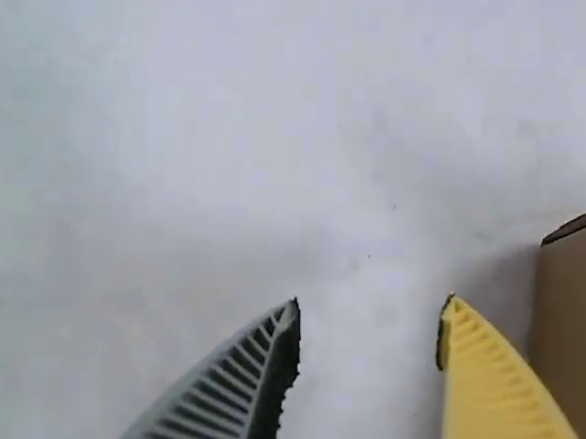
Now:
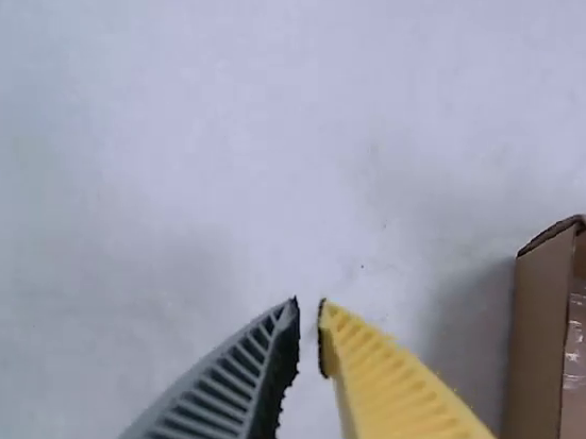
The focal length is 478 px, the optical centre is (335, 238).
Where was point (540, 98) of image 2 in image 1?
[572, 61]
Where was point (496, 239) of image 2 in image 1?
[517, 223]
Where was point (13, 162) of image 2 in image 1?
out of view
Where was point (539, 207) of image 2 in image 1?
[567, 187]
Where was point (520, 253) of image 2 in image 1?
[546, 241]
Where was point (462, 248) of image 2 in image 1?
[479, 233]
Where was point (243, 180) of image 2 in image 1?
[234, 154]
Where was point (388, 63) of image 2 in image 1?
[400, 19]
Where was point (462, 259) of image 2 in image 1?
[479, 246]
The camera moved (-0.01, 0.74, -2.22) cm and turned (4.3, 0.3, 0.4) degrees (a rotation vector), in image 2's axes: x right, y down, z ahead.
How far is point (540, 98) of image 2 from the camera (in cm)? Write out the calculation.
Same point in image 1: (572, 61)
Lens distortion: small
Corrected for the turn = (572, 61) rotated by (-4.3, -0.3, -0.4) degrees = (562, 100)
Shift in x = 562 - 540 = 22 px
Pixels from centre = 562 - 335 = 227 px
Depth = (focal length × move right - pixels from centre × move ahead) / shift = (478 × (-0.01) - 227 × (-2.22)) / 22 = (-4.78 - (-503.94)) / 22 = 499.16 / 22 = 22.7 cm
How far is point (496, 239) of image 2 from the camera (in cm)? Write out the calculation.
Same point in image 1: (517, 223)
Lens distortion: small
Corrected for the turn = (517, 223) rotated by (-4.3, -0.3, -0.4) degrees = (514, 258)
Shift in y = 258 - 239 = 19 px
Pixels from centre = 258 - 238 = 20 px
Depth = (focal length × move down - pixels from centre × move ahead) / shift = (478 × 0.74 - 20 × (-2.22)) / 19 = (353.72 - (-44.4)) / 19 = 398.12 / 19 = 21.0 cm
